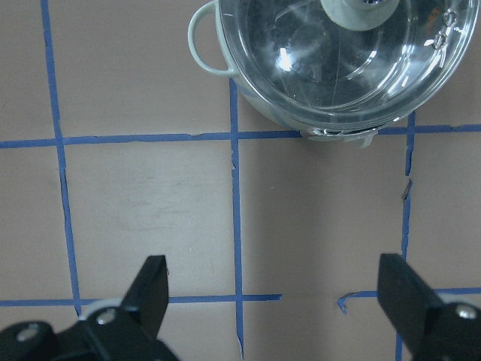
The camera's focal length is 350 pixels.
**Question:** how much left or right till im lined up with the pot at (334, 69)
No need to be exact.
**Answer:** Right: 9 centimeters.

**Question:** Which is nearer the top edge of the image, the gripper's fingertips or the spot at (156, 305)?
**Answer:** The gripper's fingertips.

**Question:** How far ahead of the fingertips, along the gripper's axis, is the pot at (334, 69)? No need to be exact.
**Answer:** 31 centimeters.

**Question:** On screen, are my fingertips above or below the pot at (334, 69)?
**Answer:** Below.

